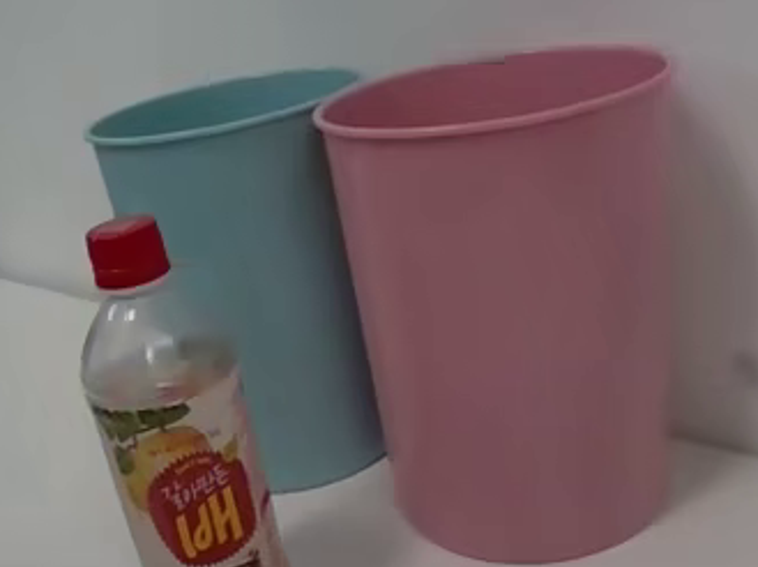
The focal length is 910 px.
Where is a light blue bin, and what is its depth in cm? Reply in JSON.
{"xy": [245, 203], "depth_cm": 46.3}
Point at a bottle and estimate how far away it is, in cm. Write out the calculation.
Location: (169, 409)
Opposite edges: (108, 462), (246, 417)
Apparent size = sqrt((246 - 108)^2 + (462 - 417)^2) = 145 px
True size: about 6.3 cm
Depth = focal length * true size / apparent size = 910 * 6.3 / 145 = 39.5 cm
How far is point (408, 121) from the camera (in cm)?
49.1
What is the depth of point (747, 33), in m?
0.413
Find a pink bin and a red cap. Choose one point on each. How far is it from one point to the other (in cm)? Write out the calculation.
Pink bin: pixel (510, 270), depth: about 38.0 cm
Red cap: pixel (125, 250), depth: about 35.6 cm
Offset across the image: about 15.6 cm
Depth offset = 38.0 - 35.6 = 2.4 cm
Distance = sqrt(offset across the image^2 + depth offset^2) = sqrt(15.6^2 + 2.4^2) = 15.8 cm
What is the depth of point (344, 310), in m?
0.510
